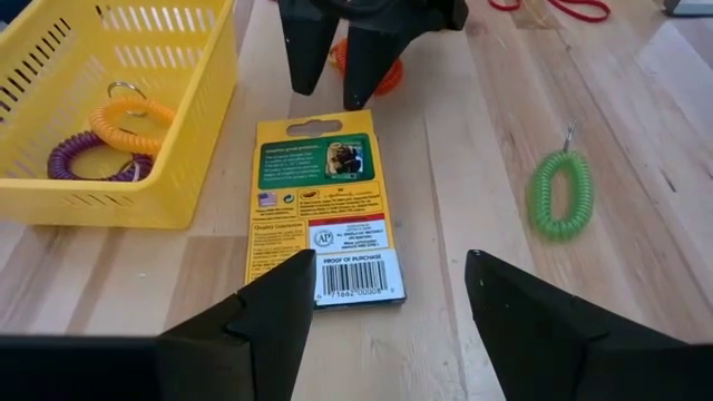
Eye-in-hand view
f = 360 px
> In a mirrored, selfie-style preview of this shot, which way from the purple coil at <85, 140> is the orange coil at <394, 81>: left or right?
Left
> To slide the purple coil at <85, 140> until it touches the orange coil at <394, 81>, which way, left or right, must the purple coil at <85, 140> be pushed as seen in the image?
Right
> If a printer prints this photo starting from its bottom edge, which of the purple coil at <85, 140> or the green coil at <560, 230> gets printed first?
The green coil
